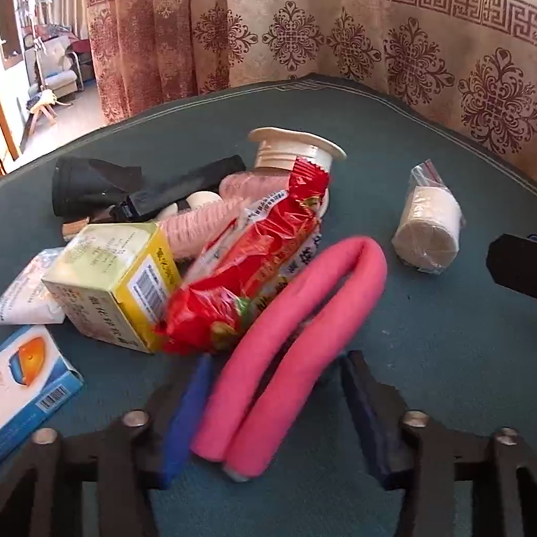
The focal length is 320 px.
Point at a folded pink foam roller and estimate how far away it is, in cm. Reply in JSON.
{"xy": [297, 350], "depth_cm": 10.3}
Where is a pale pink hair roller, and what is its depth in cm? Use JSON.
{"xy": [198, 226], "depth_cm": 16.3}
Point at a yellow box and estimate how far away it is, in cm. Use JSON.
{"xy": [121, 283], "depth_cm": 11.5}
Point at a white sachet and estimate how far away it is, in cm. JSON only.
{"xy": [27, 293], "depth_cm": 13.5}
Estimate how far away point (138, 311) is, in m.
0.126
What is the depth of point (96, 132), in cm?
38.3
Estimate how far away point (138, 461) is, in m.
0.063
